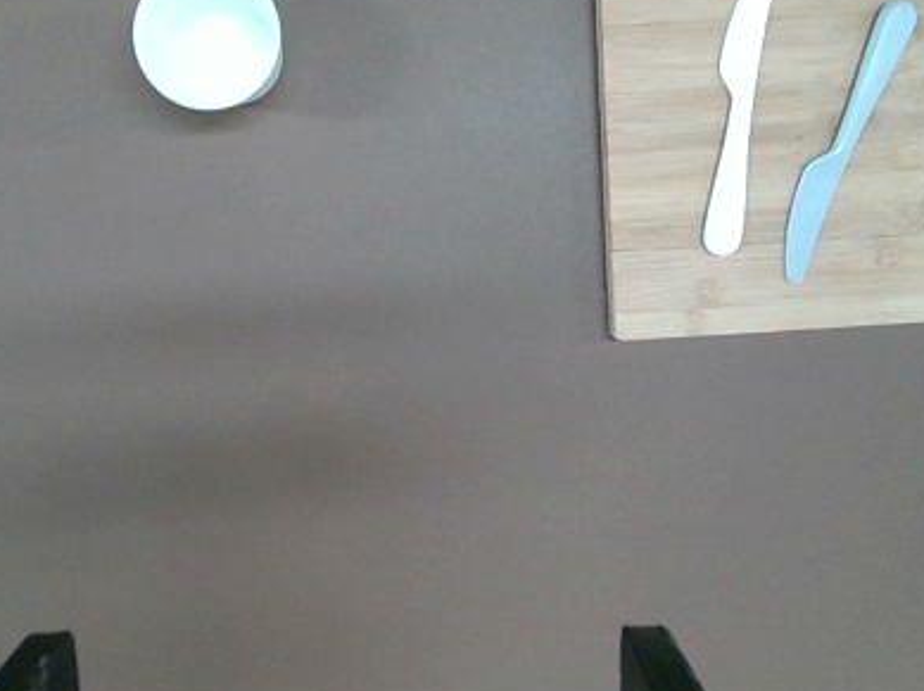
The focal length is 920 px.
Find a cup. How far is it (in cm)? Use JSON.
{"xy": [205, 20], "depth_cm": 51.6}
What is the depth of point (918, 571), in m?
0.60
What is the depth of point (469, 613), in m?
0.60
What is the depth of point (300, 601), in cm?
60.6
